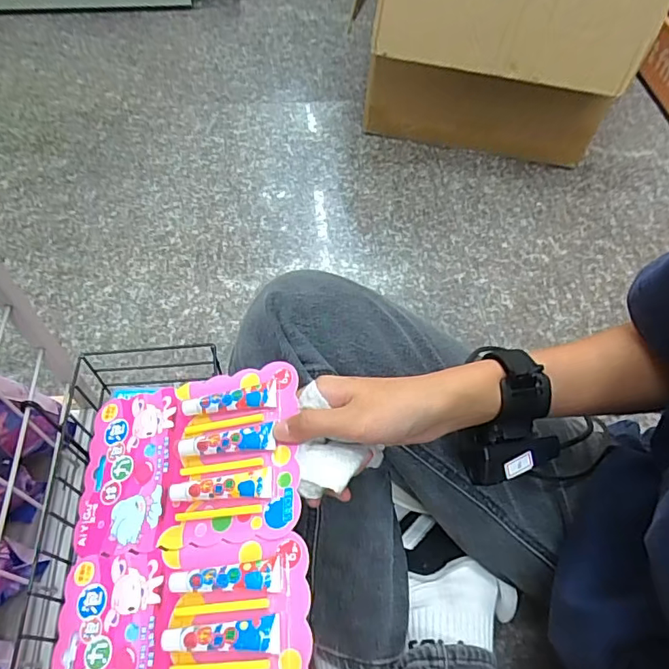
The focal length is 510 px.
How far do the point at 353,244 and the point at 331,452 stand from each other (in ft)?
1.752

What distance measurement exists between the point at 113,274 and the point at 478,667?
0.683 meters

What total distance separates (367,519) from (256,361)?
0.167 m

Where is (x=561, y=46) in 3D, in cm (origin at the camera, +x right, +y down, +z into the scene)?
(29.6, -37.6, 72.9)

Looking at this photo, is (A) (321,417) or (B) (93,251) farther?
(B) (93,251)

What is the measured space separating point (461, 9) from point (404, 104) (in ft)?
0.560

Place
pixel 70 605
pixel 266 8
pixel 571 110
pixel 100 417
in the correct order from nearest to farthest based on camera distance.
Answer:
1. pixel 70 605
2. pixel 100 417
3. pixel 571 110
4. pixel 266 8

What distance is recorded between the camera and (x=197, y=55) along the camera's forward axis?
109.9 centimetres

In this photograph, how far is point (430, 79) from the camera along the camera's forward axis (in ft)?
2.618

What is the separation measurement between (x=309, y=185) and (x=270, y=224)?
0.113 meters

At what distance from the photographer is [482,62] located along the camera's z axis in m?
0.752

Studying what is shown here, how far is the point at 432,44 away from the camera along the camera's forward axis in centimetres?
74.0

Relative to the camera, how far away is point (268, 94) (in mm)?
1043

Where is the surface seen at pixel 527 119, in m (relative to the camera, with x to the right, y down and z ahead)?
(0.307, -0.341, 0.873)

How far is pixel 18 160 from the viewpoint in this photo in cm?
88.4

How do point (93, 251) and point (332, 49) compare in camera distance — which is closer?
point (93, 251)

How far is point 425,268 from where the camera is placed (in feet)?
2.620

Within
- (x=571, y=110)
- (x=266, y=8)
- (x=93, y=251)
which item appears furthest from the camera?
(x=266, y=8)

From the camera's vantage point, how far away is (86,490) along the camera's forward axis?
37.5 centimetres

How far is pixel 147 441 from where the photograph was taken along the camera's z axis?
0.384 meters

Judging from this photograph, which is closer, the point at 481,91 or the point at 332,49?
the point at 481,91

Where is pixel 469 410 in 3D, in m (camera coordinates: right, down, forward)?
(0.093, 0.054, 0.356)

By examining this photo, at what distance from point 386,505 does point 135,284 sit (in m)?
0.518
